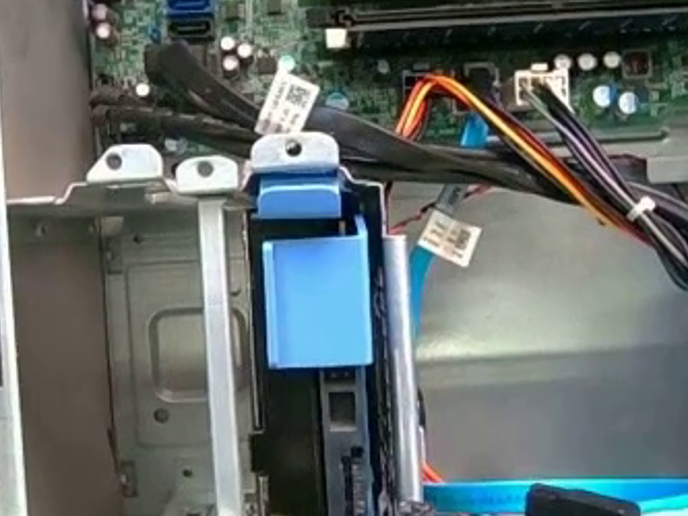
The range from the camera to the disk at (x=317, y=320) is 16.5 centimeters.
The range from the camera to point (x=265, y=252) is 16.4 centimeters.
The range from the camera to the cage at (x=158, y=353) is 31.8 centimeters.
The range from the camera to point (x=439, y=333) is 32.5 centimeters.
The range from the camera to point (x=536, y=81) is 28.2 centimeters.
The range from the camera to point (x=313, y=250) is 16.5 centimeters.
